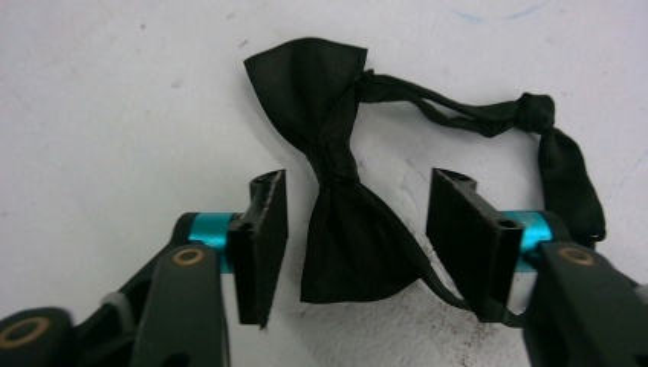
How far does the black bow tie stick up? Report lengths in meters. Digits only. 0.015
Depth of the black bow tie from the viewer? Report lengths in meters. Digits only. 0.124
